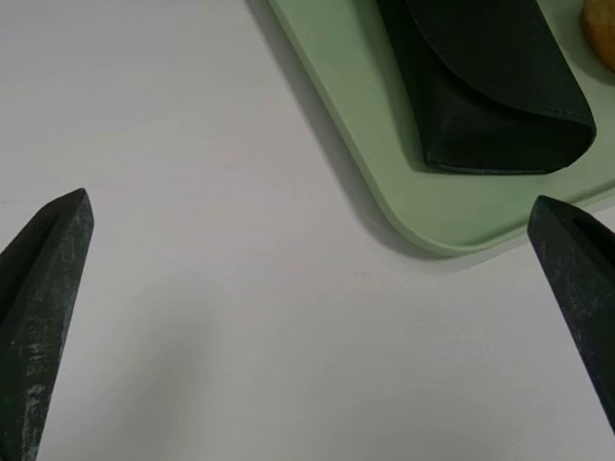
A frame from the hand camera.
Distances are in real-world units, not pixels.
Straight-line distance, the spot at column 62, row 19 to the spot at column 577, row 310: twenty-five centimetres.
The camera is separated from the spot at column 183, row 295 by twenty-three centimetres.
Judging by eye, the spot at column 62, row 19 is twenty-seven centimetres from the camera.
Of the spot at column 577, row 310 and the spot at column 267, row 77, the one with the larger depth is the spot at column 267, row 77.
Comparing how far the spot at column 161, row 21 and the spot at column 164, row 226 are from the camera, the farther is the spot at column 161, row 21.
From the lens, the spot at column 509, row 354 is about twenty-five centimetres away.
